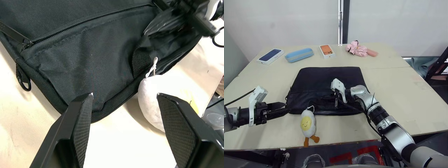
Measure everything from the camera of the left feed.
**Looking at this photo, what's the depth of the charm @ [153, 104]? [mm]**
159 mm.

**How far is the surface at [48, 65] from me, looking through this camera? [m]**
0.131 m.

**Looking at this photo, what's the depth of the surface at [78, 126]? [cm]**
6.5 cm.

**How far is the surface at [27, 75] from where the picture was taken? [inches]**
5.0 in.

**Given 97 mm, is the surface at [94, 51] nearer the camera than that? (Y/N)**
N.

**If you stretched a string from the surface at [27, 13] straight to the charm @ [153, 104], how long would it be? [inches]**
6.8 in.

